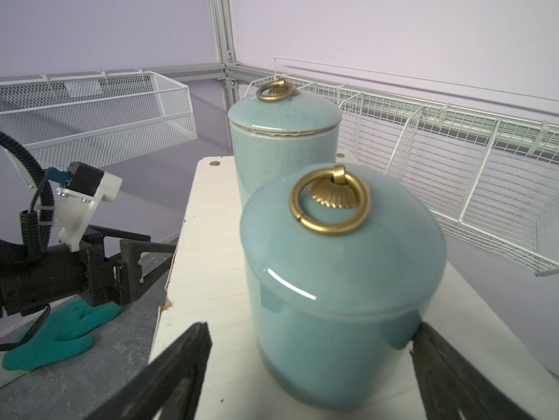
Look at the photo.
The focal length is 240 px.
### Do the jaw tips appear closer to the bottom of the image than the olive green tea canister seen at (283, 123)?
Yes.

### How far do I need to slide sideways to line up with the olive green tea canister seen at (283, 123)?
Estimate: 1.6 centimetres to the left.

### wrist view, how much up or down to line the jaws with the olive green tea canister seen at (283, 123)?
About 6.5 centimetres up.

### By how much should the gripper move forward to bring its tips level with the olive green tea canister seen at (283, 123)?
Approx. 8.3 centimetres.

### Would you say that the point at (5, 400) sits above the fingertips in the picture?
No.

